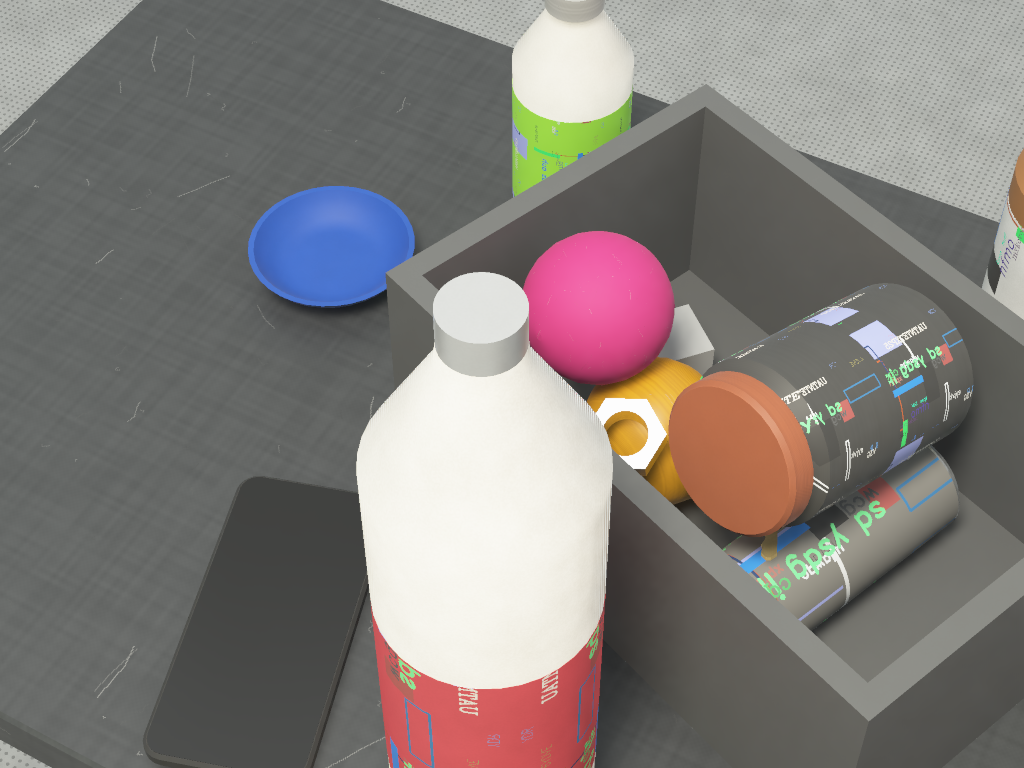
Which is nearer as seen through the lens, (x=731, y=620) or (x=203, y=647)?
(x=731, y=620)

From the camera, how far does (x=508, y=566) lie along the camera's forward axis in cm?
62.3

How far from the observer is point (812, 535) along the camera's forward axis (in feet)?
2.77

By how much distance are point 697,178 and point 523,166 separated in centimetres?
9.5

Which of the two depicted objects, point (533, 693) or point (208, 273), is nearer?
point (533, 693)

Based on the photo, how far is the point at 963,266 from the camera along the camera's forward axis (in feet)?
3.37

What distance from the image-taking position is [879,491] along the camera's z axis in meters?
0.86

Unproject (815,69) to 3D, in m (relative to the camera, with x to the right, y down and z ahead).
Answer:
(0.388, -0.402, 2.427)

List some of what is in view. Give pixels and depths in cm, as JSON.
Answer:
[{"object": "bottle", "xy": [486, 546], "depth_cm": 61.9}, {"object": "ball", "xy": [598, 307], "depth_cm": 83.9}]

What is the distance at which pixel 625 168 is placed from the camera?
0.92 m

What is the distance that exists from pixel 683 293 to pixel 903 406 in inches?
8.81

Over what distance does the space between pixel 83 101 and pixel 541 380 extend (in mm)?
588

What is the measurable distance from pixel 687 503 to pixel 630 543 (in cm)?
12.7

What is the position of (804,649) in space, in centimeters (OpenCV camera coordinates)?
(11.3, 10.3, 73.3)

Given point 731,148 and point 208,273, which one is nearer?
point 731,148

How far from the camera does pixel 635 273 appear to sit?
2.776 ft

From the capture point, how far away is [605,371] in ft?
2.80

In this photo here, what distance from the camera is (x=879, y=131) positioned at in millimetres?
2353
